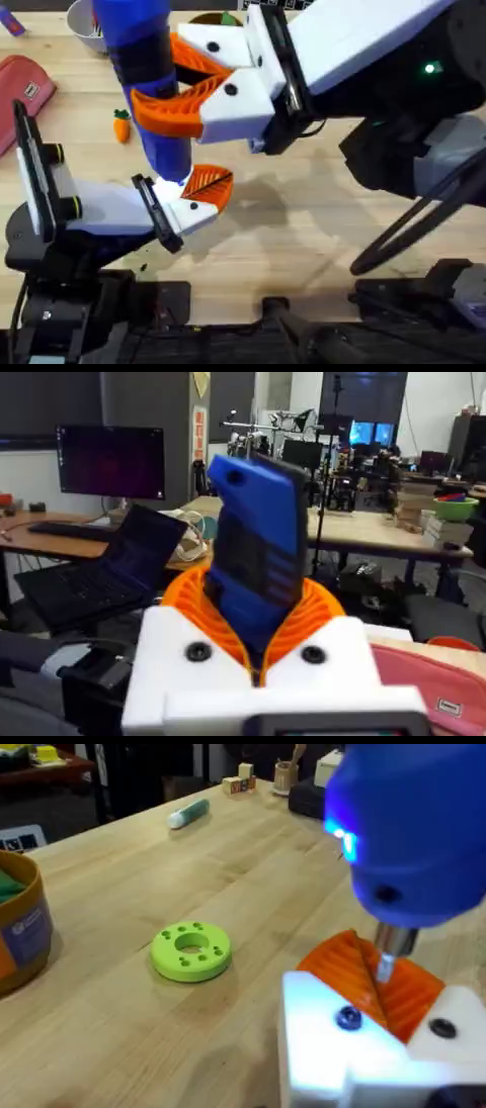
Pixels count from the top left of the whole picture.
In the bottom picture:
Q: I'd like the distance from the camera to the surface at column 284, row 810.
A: 860 mm.
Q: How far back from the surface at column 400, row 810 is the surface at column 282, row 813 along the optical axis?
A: 772 mm.
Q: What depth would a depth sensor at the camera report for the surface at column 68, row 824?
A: 2962 mm.
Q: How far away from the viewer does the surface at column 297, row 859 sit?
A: 655 mm.
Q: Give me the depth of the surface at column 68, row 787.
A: 3729 mm.
